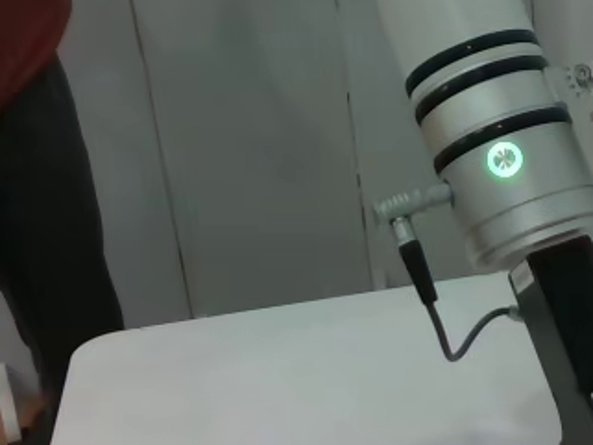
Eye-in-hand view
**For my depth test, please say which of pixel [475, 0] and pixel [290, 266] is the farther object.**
pixel [290, 266]

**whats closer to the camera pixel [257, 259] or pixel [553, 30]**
pixel [553, 30]

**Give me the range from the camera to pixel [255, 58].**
2.02 m

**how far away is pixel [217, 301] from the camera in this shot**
2.21 m

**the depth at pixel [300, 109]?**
2.06 m

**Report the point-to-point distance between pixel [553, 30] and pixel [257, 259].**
0.72 m

